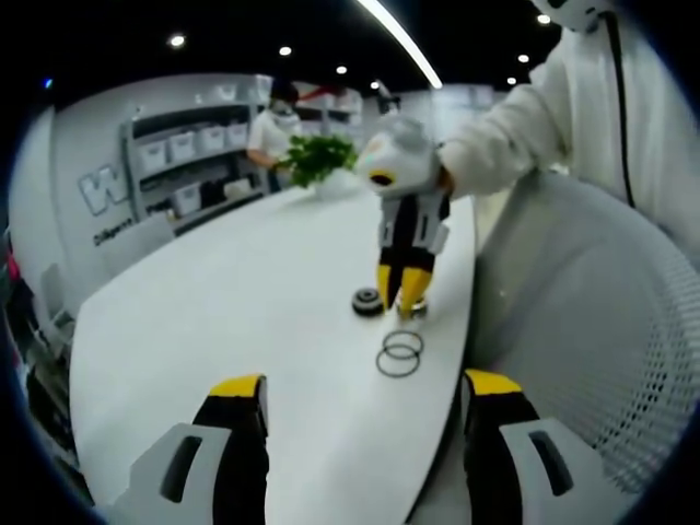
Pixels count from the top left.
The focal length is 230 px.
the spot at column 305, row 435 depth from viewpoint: 15.9cm
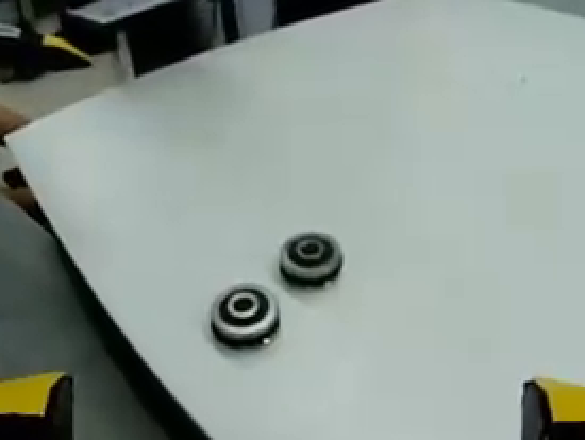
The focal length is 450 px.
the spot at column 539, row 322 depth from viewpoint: 25.8cm
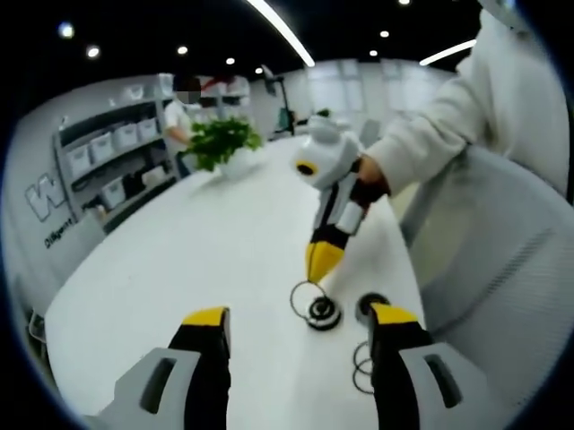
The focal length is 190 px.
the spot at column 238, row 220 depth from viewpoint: 46.6cm
